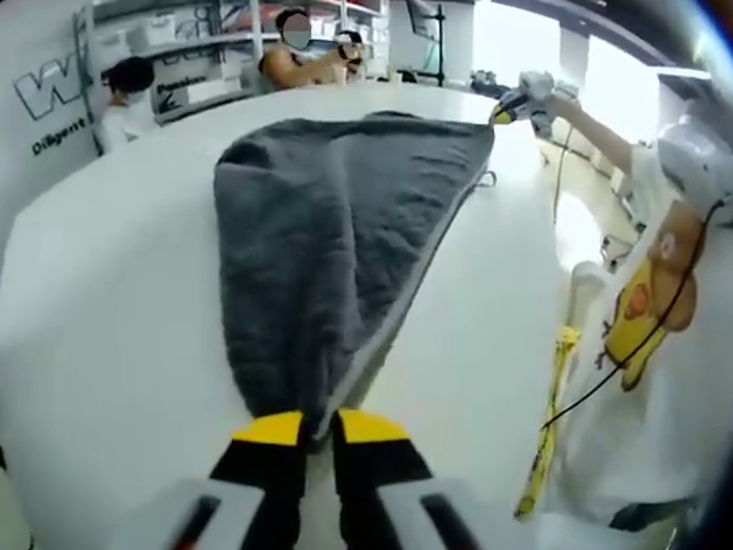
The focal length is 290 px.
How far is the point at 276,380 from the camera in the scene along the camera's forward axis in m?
0.131

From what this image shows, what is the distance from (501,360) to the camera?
6.55 inches

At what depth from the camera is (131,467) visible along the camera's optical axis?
0.091m

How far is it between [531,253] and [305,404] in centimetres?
25.3

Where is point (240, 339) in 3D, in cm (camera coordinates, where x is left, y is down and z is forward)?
(6.9, 3.5, 14.5)

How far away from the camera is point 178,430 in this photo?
11.6 centimetres

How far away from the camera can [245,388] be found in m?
0.131

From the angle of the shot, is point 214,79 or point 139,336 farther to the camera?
point 214,79

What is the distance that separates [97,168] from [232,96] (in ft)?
6.950

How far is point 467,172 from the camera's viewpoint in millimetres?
374

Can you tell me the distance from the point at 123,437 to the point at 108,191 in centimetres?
49.4

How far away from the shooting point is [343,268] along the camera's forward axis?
18.7 cm

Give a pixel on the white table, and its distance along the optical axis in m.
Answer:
(96, 321), 0.159 m

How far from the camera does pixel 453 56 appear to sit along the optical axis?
4.354 m

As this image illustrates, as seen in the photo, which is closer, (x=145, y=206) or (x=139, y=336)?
(x=139, y=336)

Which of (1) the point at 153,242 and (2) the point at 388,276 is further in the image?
(1) the point at 153,242

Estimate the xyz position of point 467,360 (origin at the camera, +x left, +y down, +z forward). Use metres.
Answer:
(-0.064, 0.053, 0.166)

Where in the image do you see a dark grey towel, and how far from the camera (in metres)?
(321, 244), 0.191 metres

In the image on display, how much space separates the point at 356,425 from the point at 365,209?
0.214 m
